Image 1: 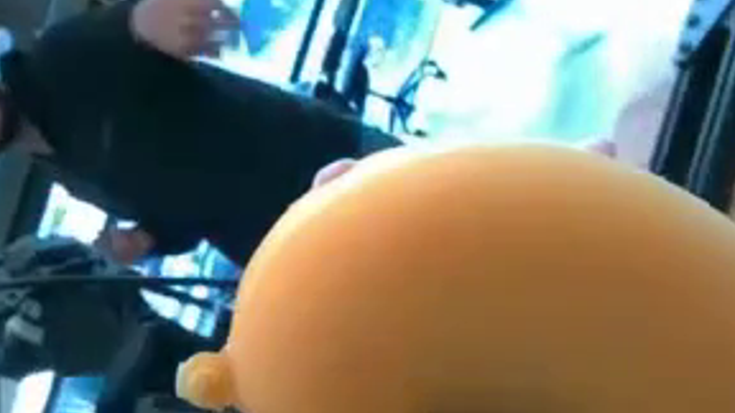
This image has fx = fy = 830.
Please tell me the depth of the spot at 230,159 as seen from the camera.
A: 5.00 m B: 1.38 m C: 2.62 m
B
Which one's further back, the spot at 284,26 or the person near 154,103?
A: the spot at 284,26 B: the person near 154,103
A
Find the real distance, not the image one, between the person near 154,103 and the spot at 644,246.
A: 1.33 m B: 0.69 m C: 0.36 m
A
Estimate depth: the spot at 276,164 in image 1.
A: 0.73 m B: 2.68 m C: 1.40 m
C
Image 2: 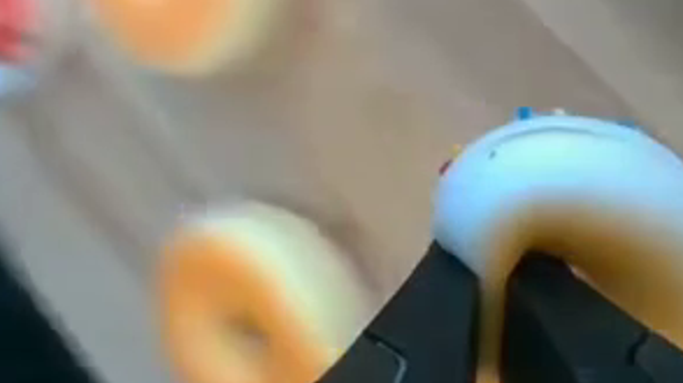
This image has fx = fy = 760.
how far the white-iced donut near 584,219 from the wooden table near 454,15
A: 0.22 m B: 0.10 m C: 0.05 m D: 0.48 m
B
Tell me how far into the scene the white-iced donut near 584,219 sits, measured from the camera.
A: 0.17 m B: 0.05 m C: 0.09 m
C
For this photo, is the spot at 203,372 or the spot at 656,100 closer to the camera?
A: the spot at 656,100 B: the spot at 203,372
A
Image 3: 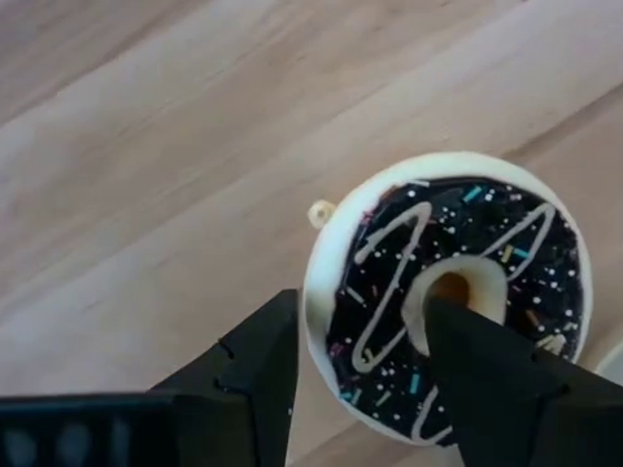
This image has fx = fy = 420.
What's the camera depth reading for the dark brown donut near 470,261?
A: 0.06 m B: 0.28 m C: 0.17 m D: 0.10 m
D
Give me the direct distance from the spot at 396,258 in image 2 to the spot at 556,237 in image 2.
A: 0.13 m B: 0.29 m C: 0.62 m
A
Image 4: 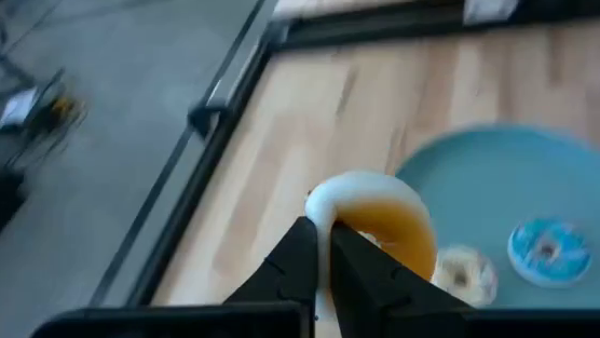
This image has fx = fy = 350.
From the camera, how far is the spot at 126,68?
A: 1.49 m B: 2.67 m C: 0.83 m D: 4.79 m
B
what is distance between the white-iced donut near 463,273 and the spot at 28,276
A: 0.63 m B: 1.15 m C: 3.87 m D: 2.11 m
D
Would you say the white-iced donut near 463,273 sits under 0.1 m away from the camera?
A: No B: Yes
A
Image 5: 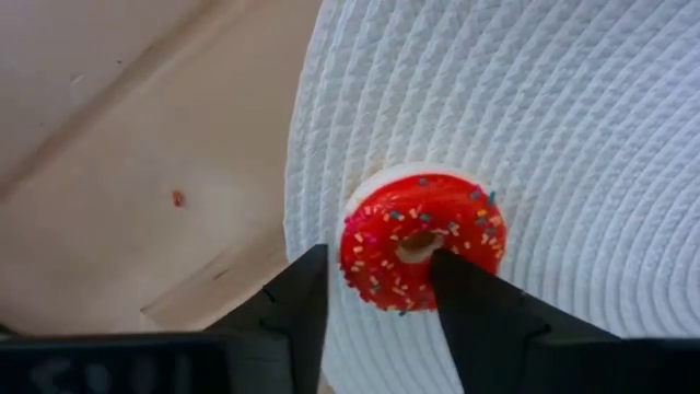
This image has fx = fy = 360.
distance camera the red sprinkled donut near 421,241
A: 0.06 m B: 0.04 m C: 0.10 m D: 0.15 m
C
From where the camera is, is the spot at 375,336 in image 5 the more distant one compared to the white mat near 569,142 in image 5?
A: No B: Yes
B
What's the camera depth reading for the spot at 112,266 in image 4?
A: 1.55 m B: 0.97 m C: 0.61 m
A
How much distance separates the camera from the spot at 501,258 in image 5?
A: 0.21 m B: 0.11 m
B
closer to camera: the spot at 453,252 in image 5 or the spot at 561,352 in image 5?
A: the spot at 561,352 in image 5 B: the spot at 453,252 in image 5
A
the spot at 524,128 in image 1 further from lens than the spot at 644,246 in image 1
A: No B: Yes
B
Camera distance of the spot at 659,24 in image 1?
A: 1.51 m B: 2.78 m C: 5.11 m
B
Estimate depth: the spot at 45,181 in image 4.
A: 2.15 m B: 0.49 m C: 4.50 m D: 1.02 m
A
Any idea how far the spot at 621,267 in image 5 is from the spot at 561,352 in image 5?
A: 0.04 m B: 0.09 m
B
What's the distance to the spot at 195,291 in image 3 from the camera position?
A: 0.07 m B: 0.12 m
B
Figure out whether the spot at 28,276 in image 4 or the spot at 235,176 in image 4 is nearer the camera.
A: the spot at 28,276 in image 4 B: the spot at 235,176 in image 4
B
